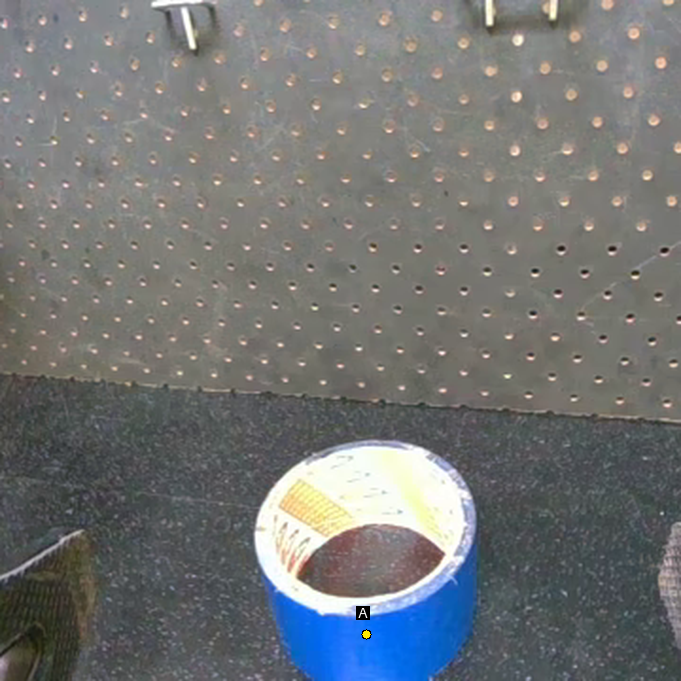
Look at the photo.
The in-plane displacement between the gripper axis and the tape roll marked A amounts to 0.6 cm to the left and 11.2 cm down.
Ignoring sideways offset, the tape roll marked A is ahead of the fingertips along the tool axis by 6.5 cm.
